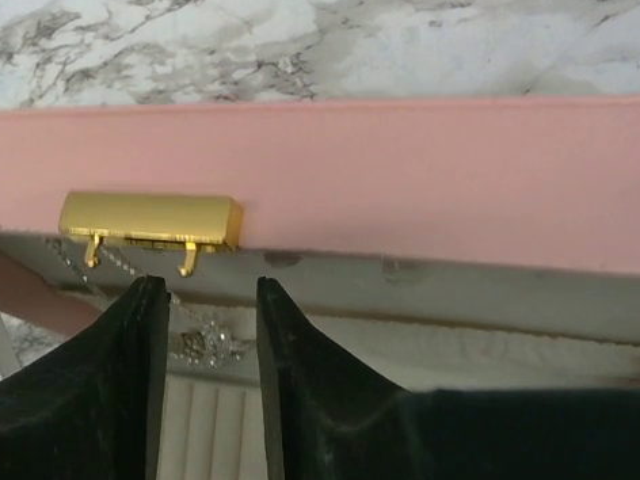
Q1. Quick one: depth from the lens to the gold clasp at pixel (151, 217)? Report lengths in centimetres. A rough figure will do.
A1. Measured from the camera, the gold clasp at pixel (151, 217) is 10 cm away.

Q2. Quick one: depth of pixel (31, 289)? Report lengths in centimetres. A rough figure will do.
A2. Measured from the camera, pixel (31, 289) is 22 cm away.

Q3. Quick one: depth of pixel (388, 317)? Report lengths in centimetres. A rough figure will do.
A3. Measured from the camera, pixel (388, 317) is 21 cm away.

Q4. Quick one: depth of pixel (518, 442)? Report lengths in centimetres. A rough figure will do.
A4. Measured from the camera, pixel (518, 442) is 3 cm away.

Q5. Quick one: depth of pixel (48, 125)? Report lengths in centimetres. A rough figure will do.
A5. Measured from the camera, pixel (48, 125) is 11 cm away.

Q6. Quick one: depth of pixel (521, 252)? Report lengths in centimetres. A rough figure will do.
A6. Measured from the camera, pixel (521, 252) is 8 cm away.

